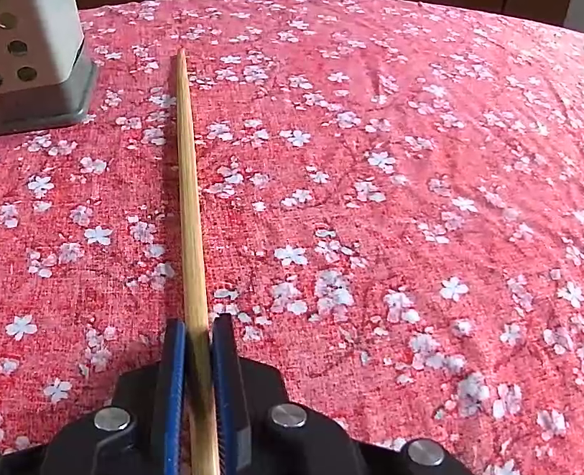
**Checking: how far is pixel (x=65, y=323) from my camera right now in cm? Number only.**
12.6

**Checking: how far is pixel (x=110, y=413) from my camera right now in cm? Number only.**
7.5

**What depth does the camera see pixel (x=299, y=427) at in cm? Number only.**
7.7

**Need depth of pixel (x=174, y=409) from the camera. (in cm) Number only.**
8.1

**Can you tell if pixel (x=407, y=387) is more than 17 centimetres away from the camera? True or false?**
false

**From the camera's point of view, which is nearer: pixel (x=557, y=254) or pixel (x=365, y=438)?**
pixel (x=365, y=438)

